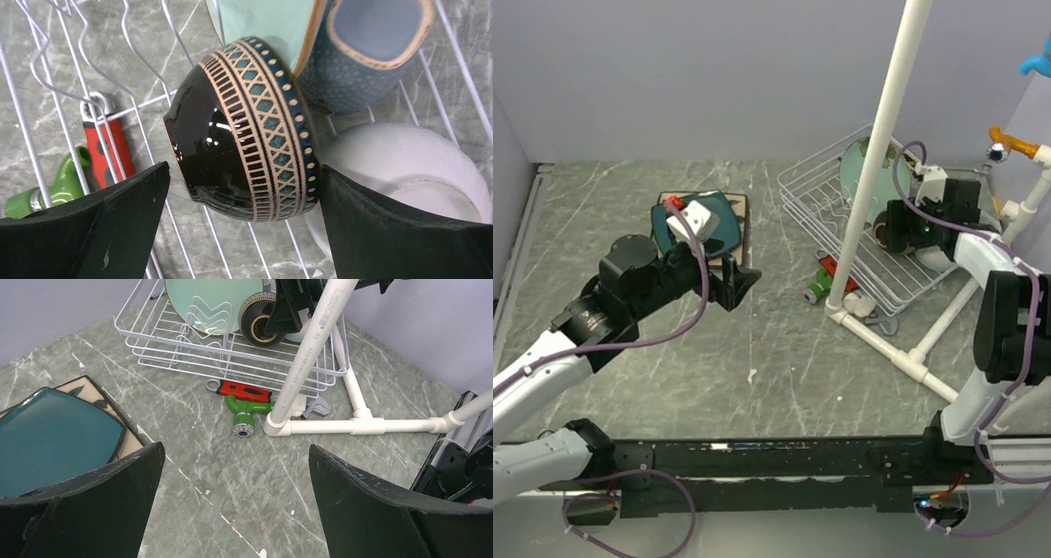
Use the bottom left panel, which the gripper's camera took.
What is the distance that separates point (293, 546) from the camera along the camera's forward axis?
38.4 centimetres

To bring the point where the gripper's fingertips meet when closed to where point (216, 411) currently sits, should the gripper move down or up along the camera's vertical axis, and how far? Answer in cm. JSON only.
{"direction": "up", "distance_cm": 3.3}

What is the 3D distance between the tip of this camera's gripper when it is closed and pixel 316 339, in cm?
18.8

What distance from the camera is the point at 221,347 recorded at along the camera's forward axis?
567mm

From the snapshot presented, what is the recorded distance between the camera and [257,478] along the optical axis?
0.430m

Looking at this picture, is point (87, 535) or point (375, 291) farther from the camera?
point (375, 291)

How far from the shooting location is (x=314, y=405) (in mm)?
506

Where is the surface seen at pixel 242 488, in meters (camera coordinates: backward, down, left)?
(-0.417, 0.115, 0.006)

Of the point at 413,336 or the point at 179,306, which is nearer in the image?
the point at 179,306

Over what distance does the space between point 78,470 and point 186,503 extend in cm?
16.7

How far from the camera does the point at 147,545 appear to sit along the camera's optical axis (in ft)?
1.166

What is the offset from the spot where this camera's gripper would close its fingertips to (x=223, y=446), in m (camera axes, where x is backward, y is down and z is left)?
(-0.301, 0.029, 0.035)

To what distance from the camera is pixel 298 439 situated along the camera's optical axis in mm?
479

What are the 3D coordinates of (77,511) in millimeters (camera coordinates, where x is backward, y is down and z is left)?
(-74, 27, 50)

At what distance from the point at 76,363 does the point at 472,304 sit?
2.677ft

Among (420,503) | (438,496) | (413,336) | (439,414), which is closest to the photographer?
(420,503)

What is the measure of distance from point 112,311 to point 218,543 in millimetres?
538

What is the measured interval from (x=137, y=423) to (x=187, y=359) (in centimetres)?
17.7

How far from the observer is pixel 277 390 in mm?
502

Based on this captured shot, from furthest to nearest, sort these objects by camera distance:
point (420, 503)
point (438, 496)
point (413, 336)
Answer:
point (413, 336), point (438, 496), point (420, 503)

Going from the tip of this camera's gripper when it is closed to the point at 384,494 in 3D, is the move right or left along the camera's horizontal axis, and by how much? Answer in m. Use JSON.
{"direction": "right", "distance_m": 0.049}

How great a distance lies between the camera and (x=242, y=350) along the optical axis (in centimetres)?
56.9

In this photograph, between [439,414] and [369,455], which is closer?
[369,455]

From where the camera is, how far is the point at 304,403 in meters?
0.477

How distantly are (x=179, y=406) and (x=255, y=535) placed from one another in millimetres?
264

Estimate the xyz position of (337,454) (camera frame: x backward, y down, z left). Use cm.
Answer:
(-47.4, 6.5, -17.2)

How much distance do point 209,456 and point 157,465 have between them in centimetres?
30.0
